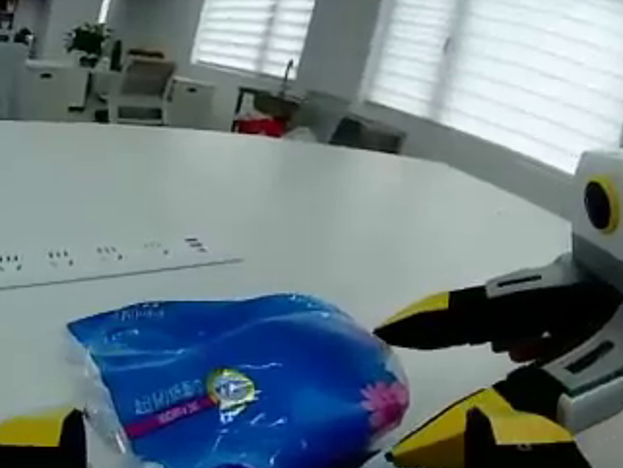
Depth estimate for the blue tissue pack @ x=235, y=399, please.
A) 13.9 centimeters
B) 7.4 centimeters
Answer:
A)
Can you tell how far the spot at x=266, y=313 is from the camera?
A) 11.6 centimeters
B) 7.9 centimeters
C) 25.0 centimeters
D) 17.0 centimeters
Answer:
D)
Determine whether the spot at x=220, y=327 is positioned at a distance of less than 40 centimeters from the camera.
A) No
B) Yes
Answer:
B)
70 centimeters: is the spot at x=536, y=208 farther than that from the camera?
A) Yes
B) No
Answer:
A)
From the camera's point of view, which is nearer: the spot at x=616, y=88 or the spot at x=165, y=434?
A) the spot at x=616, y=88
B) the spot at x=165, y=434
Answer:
B)
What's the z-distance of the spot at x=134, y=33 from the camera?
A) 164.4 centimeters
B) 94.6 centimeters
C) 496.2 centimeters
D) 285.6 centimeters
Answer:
C)
